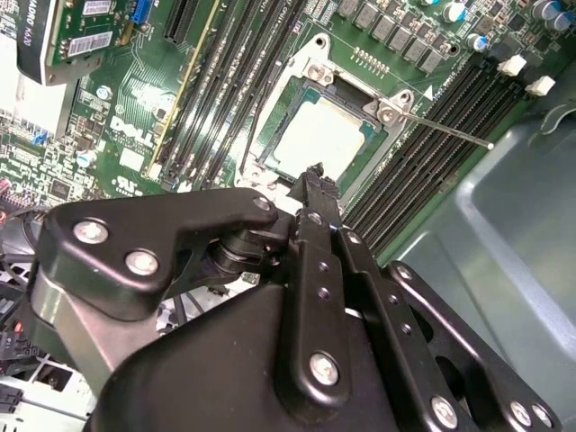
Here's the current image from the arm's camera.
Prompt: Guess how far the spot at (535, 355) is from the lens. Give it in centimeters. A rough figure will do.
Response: About 14cm.

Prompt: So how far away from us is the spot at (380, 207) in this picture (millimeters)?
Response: About 232mm.

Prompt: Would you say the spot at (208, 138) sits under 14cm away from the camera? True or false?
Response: False.

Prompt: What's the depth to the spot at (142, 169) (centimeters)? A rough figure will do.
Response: About 23cm.

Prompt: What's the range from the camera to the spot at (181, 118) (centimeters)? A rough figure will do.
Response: About 20cm.

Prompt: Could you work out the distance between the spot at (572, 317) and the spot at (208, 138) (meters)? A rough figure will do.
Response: About 0.19m.

